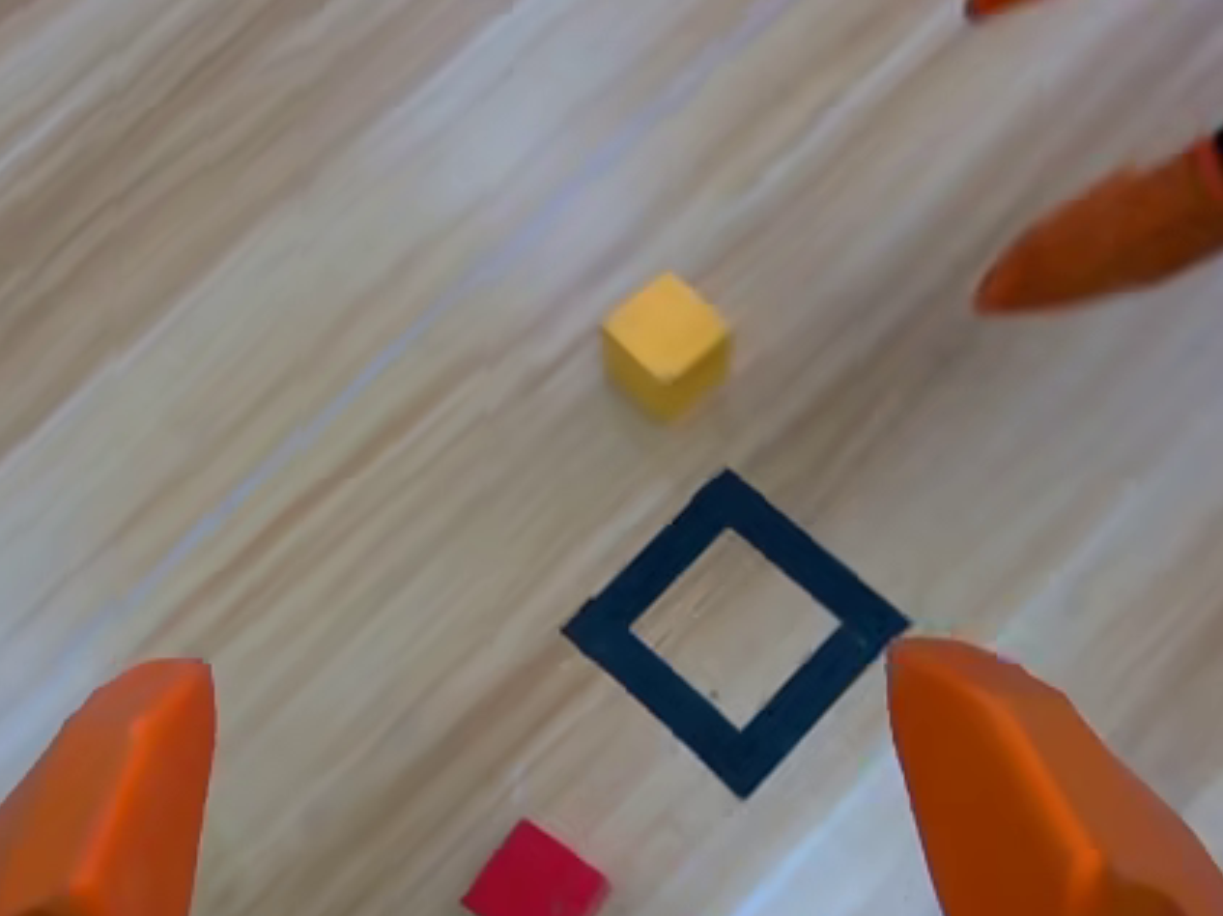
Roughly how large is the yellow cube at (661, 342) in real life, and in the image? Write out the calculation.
Physical size ≈ 5.3 cm
Opposite edges: (623, 304), (709, 390)
Size in pixels = √((709 - 623)² + (390 - 304)²) = 122 px
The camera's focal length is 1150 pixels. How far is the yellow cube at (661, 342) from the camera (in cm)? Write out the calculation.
Distance from the camera = focal length × physical size / size in pixels = 1150 × 5.3 / 122 = 50.0 cm
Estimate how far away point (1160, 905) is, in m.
0.090
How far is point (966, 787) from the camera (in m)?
0.117
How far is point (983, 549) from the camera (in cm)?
46.7
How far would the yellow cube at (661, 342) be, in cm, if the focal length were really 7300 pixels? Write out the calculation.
Distance from the camera = focal length × physical size / size in pixels = 7300 × 5.3 / 122 = 317.1 cm
